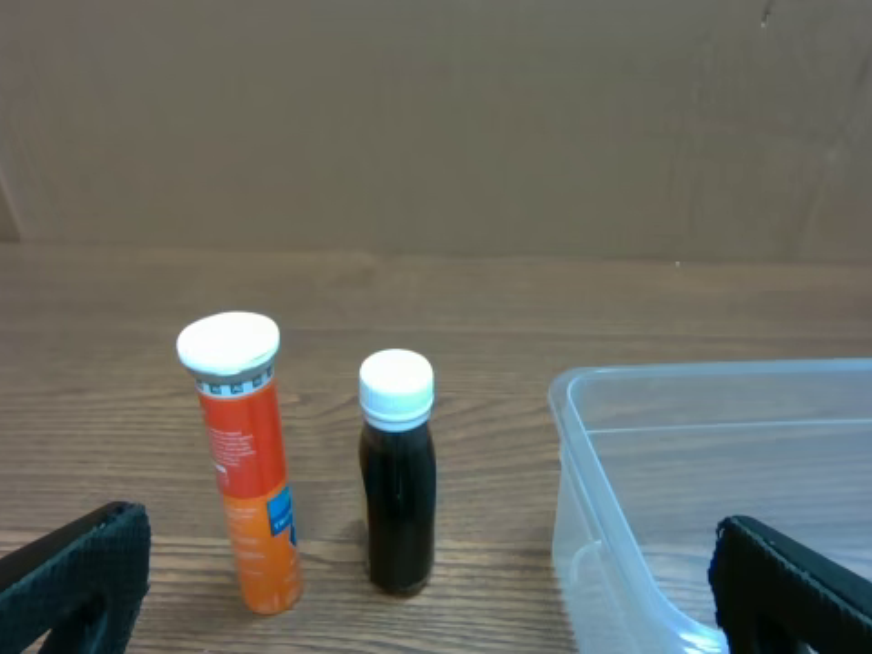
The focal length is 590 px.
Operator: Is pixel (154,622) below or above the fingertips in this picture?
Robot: below
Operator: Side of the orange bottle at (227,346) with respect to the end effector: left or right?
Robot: left
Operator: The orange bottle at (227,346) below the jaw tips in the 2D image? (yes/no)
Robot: no
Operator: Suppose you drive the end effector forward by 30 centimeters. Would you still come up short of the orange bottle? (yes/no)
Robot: no
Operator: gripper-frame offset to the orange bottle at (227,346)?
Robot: 6.7 centimeters to the left, 2.1 centimeters down, 10.5 centimeters forward
